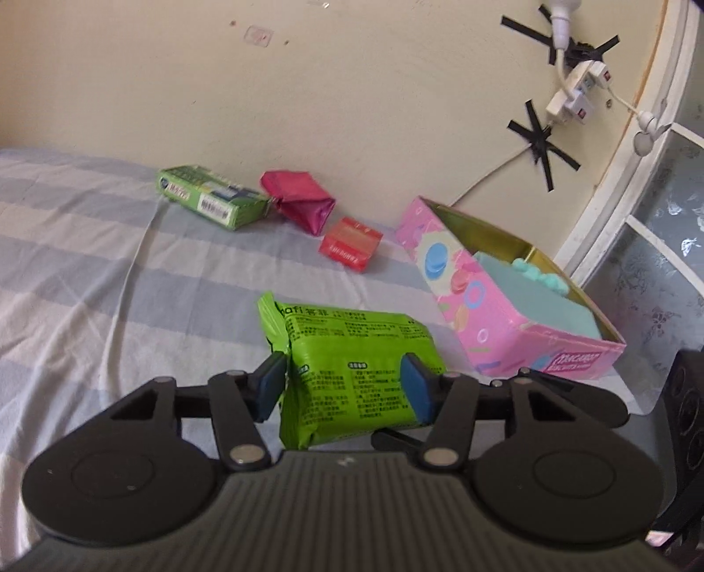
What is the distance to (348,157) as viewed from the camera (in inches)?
18.45

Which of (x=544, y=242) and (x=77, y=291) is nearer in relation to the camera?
(x=77, y=291)

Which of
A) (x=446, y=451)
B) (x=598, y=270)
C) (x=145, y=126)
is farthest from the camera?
(x=598, y=270)

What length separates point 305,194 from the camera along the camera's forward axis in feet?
1.27

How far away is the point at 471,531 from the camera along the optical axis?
0.128 ft

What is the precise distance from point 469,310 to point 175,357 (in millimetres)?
277

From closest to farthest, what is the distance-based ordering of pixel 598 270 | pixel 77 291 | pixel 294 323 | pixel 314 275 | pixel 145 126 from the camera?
1. pixel 294 323
2. pixel 77 291
3. pixel 314 275
4. pixel 145 126
5. pixel 598 270

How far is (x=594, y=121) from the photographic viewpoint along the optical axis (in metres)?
0.48

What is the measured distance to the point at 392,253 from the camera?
1.491ft

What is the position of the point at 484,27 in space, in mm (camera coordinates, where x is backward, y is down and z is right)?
(-355, -396, 218)

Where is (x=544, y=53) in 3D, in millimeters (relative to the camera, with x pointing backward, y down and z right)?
(-384, -402, 350)

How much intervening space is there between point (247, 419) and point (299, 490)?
29mm

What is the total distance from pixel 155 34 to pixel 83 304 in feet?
1.21

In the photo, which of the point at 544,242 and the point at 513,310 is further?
the point at 544,242

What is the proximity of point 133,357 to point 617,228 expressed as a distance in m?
0.90

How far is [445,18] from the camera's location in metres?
0.34

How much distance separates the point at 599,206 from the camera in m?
0.58

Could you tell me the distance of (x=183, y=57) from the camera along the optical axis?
1.057ft

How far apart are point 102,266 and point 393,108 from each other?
0.42 meters

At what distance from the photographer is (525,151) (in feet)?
1.66

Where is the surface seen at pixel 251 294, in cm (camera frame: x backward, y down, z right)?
(-27.0, 0.9, -7.8)

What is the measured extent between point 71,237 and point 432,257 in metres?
0.41

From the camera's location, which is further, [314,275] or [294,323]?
[314,275]
